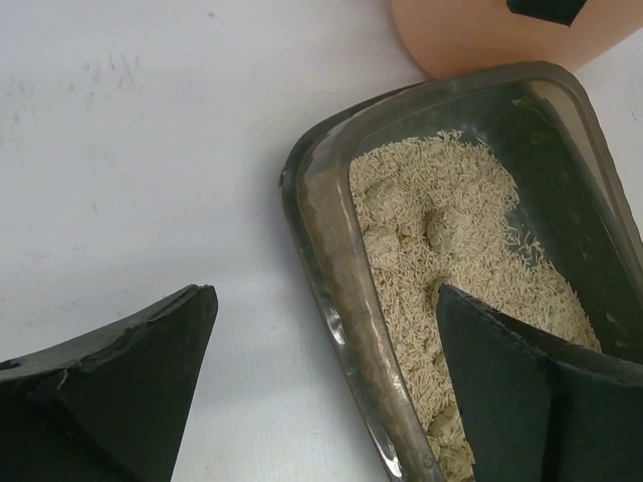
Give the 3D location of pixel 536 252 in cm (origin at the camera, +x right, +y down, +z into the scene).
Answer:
(20.7, 0.7, 37.8)

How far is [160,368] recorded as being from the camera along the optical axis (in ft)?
0.344

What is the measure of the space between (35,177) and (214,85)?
0.161 m

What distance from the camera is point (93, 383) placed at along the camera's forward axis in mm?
76

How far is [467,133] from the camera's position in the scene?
15.29 inches

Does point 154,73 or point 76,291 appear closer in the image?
point 76,291

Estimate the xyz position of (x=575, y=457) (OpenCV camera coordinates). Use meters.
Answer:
(0.043, 0.036, 0.067)

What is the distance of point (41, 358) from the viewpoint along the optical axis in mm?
78

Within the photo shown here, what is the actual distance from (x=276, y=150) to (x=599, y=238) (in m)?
0.285

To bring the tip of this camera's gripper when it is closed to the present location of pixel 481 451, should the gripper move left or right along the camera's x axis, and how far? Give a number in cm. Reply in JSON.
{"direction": "right", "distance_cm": 4.3}

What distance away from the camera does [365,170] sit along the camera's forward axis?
1.165 feet

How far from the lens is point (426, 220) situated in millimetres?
343

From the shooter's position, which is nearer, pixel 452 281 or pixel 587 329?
pixel 452 281

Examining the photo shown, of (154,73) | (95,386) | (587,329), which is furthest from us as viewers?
(587,329)

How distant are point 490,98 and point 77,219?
13.69 inches

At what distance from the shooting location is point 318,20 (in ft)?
1.242

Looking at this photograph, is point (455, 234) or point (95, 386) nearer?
point (95, 386)

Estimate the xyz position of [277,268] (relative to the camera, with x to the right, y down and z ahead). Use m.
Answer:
(-0.037, 0.020, 0.330)

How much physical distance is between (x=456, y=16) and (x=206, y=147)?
0.751 ft

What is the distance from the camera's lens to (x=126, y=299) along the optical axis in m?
0.303

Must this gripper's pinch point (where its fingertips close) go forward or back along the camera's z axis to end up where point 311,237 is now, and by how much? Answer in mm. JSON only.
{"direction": "forward", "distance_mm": 116}

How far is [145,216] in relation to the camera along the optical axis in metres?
0.316

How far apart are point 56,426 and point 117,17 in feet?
1.247

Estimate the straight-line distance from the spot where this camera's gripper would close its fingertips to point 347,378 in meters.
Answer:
0.139

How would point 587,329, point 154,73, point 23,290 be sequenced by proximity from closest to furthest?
point 23,290
point 154,73
point 587,329

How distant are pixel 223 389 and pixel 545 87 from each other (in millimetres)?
337

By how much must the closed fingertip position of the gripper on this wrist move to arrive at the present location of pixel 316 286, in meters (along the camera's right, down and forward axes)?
(-0.003, 0.011, 0.121)
